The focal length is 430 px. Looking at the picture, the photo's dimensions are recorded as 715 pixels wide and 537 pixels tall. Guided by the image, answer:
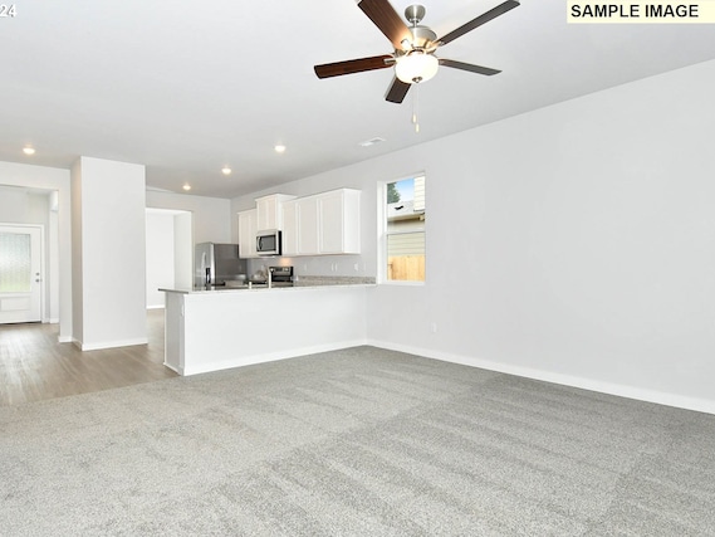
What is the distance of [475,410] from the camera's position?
11.1ft

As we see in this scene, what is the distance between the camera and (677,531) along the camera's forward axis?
1843 mm

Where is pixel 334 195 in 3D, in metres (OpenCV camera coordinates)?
(-0.32, -1.05, 6.26)

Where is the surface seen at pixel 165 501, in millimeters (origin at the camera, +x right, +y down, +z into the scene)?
(-925, 1119, 2096)

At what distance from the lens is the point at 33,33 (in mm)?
2791

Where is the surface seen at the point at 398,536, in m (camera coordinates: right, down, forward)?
(0.17, 1.12, 1.80)

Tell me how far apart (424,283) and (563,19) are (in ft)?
10.8

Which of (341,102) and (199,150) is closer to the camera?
(341,102)

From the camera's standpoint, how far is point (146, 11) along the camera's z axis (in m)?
2.56

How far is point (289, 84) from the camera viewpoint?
361 cm

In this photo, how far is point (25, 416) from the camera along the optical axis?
333cm

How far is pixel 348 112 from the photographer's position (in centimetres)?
427

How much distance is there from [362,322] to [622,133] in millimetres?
3858

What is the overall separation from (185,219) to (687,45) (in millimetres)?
11177

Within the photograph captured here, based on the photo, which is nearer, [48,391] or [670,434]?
[670,434]

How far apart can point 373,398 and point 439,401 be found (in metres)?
0.55

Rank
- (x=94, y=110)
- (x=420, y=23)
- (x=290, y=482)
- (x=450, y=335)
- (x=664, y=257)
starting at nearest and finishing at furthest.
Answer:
(x=290, y=482), (x=420, y=23), (x=664, y=257), (x=94, y=110), (x=450, y=335)

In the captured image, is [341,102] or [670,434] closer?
[670,434]

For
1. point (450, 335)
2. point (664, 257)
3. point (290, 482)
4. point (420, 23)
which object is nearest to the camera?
point (290, 482)

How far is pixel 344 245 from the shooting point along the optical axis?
616 centimetres

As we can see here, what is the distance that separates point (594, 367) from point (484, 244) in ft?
5.28

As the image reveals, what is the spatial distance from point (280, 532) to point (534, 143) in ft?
13.0

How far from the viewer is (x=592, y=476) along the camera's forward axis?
2.31m
